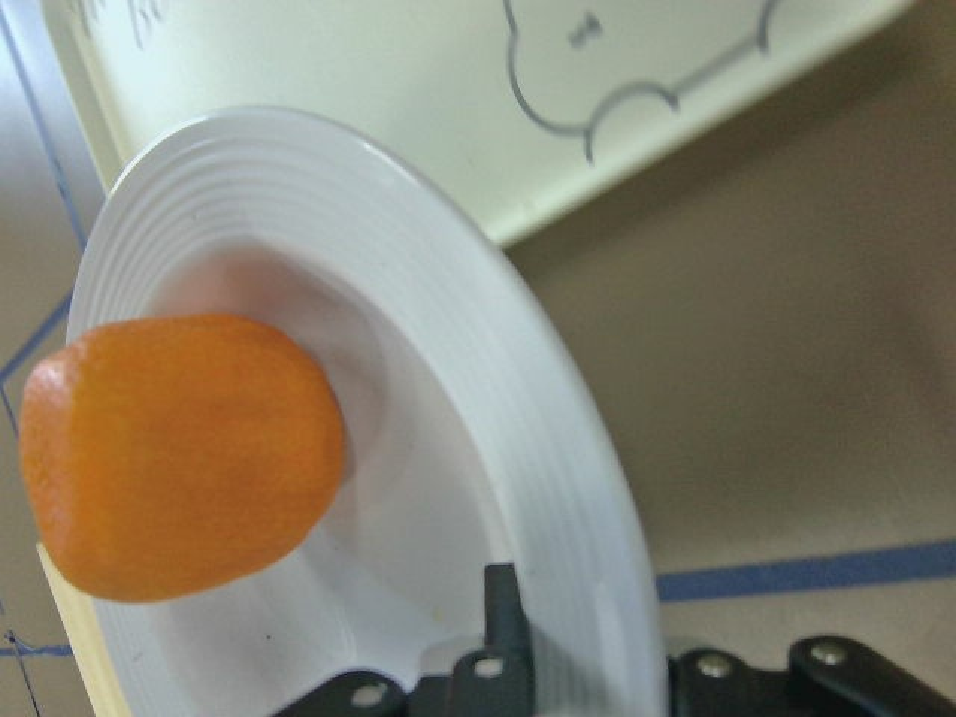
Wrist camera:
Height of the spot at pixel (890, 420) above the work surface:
0.0 centimetres.
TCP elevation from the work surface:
7.8 centimetres.
